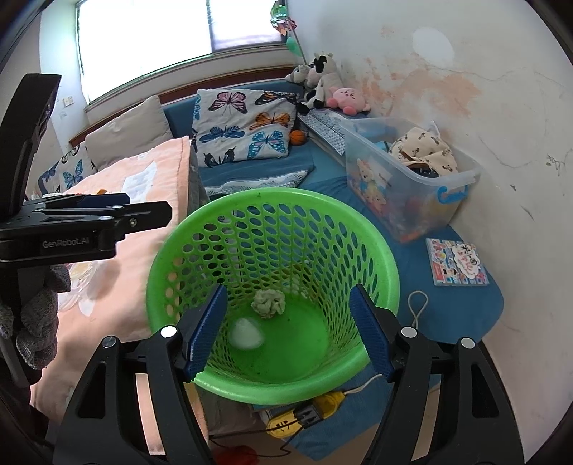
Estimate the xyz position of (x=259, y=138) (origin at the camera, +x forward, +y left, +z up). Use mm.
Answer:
(1060, 149, 476)

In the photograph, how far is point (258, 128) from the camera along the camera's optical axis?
3.538 feet

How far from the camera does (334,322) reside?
35.6 cm

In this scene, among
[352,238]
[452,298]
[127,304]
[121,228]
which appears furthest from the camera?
[452,298]

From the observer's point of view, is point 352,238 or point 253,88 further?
point 253,88

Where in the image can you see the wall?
[484, 107]

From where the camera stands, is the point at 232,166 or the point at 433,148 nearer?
the point at 433,148

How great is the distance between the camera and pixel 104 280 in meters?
0.21

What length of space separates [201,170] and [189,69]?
1193 millimetres

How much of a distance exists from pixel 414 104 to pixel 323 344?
33.75 inches

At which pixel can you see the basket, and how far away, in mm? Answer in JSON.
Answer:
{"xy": [251, 222], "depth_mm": 338}

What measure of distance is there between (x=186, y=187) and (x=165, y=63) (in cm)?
195.6

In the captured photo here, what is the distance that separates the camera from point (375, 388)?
0.33 metres

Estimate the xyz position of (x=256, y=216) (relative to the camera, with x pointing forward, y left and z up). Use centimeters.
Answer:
(32.6, 4.8, 2.1)

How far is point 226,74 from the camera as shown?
136.9 centimetres

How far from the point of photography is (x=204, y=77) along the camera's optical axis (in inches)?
58.23

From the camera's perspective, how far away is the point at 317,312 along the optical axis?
1.365ft

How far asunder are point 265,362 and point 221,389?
254 mm

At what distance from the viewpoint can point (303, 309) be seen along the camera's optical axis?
428mm
